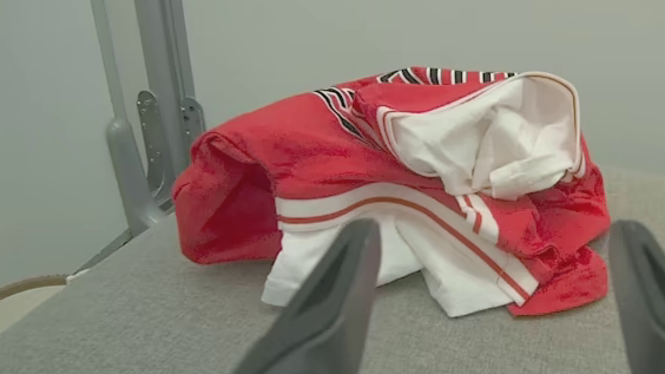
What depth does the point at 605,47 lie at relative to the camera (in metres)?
0.69

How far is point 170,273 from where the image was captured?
345mm

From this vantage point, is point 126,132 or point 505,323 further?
point 126,132

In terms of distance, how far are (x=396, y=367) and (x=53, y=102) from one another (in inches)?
24.19

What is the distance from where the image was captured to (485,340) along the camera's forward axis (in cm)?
26.8

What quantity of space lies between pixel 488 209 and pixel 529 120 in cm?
5.5

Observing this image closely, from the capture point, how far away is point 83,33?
76.7 centimetres

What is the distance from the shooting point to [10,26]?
686mm

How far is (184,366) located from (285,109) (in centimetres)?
13.5

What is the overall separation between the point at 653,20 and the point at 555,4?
0.408 feet

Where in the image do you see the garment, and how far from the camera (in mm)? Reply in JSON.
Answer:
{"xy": [417, 191], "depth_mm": 307}

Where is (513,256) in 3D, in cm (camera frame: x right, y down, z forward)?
(9.3, 3.6, 28.7)

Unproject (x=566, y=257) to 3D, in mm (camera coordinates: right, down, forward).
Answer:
(122, 37, 284)

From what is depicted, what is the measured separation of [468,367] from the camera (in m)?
0.26

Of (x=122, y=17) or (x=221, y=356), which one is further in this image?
(x=122, y=17)

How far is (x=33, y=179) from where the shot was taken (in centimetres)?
73.0

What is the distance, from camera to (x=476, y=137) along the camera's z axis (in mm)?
283

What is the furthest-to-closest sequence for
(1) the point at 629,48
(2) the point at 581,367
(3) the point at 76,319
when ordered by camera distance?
(1) the point at 629,48, (3) the point at 76,319, (2) the point at 581,367
